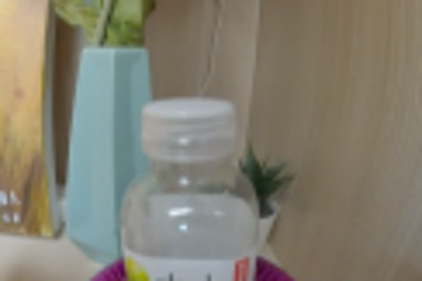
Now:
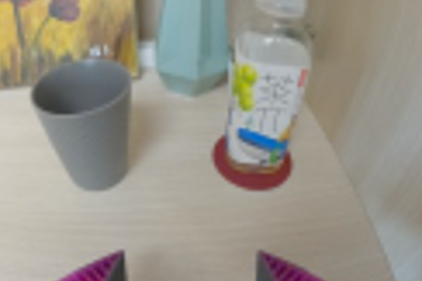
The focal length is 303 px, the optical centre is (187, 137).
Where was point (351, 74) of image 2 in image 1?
[349, 238]
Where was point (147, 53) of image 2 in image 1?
[65, 205]
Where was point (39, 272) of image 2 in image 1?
out of view
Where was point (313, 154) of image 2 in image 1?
out of view
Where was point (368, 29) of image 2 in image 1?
[377, 165]
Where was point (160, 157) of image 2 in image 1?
out of view
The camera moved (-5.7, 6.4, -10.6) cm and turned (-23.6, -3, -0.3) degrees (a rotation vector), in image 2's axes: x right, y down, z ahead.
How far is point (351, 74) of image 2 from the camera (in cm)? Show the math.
Match in image 1: (349, 238)
Lens distortion: too large to triangulate
Estimated depth ≈ 29.9 cm
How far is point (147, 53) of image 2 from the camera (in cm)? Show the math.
Match in image 1: (65, 205)
Lens distortion: too large to triangulate
Estimated depth ≈ 44.8 cm
